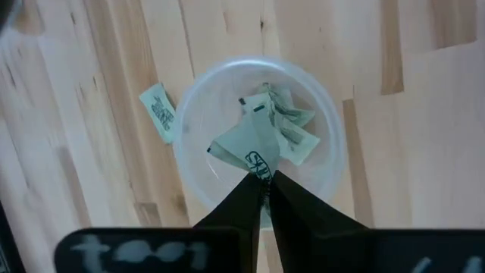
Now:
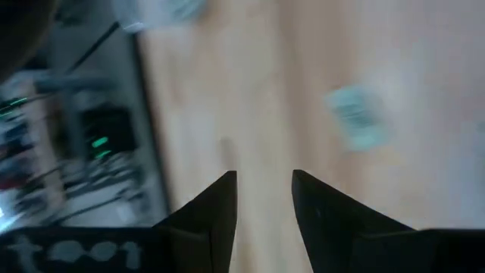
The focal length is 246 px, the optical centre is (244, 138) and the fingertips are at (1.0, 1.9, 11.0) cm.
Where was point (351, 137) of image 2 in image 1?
[162, 133]
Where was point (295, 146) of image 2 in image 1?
[124, 148]
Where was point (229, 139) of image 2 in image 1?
[66, 148]
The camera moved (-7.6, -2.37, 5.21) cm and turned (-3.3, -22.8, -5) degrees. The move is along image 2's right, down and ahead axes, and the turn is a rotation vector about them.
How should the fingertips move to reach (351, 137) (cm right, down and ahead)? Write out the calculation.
Match in image 1: (162, 133)
Lens distortion: small
Corrected for the turn = (162, 133) rotated by (3.3, 22.8, 5) degrees = (264, 117)
Disparity in x = 264 - 351 = -87 px
Pixels from centre = 264 - 244 = 20 px
Depth = (focal length × move right - pixels from centre × move ahead) / disparity = (246 × (-7.6) - 20 × 5.21) / (-87) = (-1869.6 - 104.2) / (-87) = -1973.8 / (-87) = 22.7 cm
Right of the camera = (x - centre x) × depth / focal length = (351 - 244) × 22.7 / 246 = 9.9 cm
Down from the camera = (y - centre y) × depth / focal length = (137 - 138) × 22.7 / 246 = -0.1 cm
From the fingertips = (right, down, depth) - fingertips = (9.9, -0.1, 22.7) - (1.0, 1.9, 11.0) = (8.9, -2.0, 11.7) cm
Would the fingertips close on that exact spot? no
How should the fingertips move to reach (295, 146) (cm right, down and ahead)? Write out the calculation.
Match in image 1: (124, 148)
Lens distortion: small
Corrected for the turn = (124, 148) rotated by (3.3, 22.8, 5) degrees = (230, 128)
Disparity in x = 230 - 295 = -65 px
Pixels from centre = 230 - 244 = -14 px
Depth = (focal length × move right - pixels from centre × move ahead) / disparity = (246 × (-7.6) - (-14) × 5.21) / (-65) = (-1869.6 - (-72.94)) / (-65) = -1796.66 / (-65) = 27.6 cm
Right of the camera = (x - centre x) × depth / focal length = (295 - 244) × 27.6 / 246 = 5.7 cm
Down from the camera = (y - centre y) × depth / focal length = (146 - 138) × 27.6 / 246 = 0.9 cm
From the fingertips = (right, down, depth) - fingertips = (5.7, 0.9, 27.6) - (1.0, 1.9, 11.0) = (4.7, -1.0, 16.6) cm
Would the fingertips close on that exact spot? no
